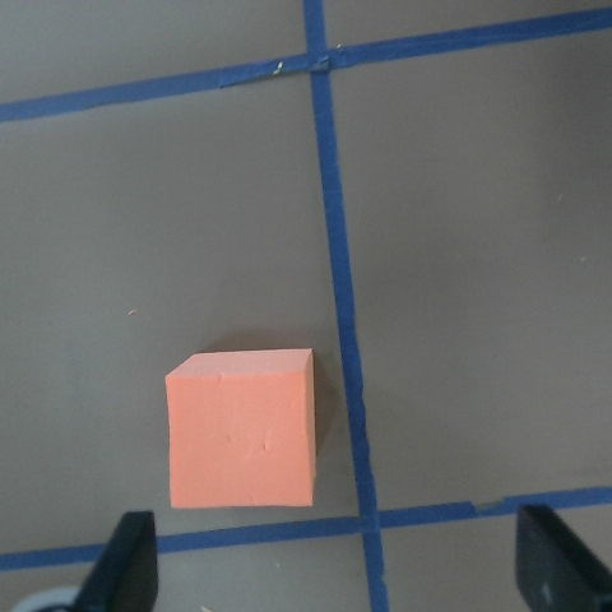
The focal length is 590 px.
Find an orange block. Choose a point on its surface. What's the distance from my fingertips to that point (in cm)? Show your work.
Where the fingertips would meet: at (332, 521), depth ~ 16.0 cm
Orange block: at (241, 407), depth ~ 24.9 cm
Ahead = object depth - fingertip depth = 24.9 - 16.0 = 8.9 cm
Right of the fingertips ~ -3.1 cm
Down from the fingertips ~ -1.6 cm
Total distance = sqrt(ahead**2 + right**2 + down**2) = sqrt(8.9**2 + (-3.1)**2 + (-1.6)**2) = 9.6 cm
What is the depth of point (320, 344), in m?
0.306
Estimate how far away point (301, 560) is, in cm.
31.6
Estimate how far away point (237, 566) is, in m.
0.318
